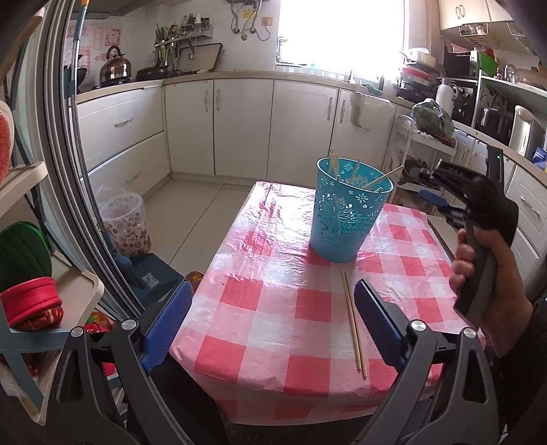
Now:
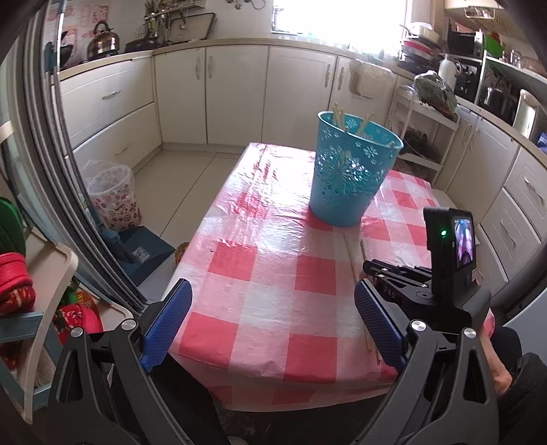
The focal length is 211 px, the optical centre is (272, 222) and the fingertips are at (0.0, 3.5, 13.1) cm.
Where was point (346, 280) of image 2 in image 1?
[340, 310]
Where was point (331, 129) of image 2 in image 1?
[327, 178]
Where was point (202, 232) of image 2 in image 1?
[214, 267]
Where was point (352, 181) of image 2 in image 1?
[346, 223]
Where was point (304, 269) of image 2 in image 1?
[303, 300]
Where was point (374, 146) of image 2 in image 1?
[364, 193]
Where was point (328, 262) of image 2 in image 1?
[324, 294]
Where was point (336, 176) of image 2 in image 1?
[332, 219]
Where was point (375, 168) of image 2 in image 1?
[366, 211]
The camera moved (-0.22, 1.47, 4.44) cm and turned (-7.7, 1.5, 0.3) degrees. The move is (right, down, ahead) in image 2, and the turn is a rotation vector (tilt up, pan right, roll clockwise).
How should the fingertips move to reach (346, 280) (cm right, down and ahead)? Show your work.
In image 1: (340, 310)
Lens distortion: too large to triangulate
Depth by eye ≈ 26.2 cm
Right of the camera ≈ 9.9 cm
Down from the camera ≈ 7.7 cm
From the fingertips = (right, down, depth) − fingertips = (9.9, 7.7, 26.2) − (0.0, 3.5, 13.1) = (9.9, 4.2, 13.1) cm
Between the fingers? no
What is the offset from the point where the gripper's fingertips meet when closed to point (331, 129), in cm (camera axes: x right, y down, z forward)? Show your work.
In image 1: (327, 178)
Lens distortion: too large to triangulate
Depth by eye ≈ 24.7 cm
Right of the camera ≈ 7.7 cm
Down from the camera ≈ -12.1 cm
From the fingertips = (right, down, depth) − fingertips = (7.7, -12.1, 24.7) − (0.0, 3.5, 13.1) = (7.7, -15.6, 11.6) cm
Between the fingers? no
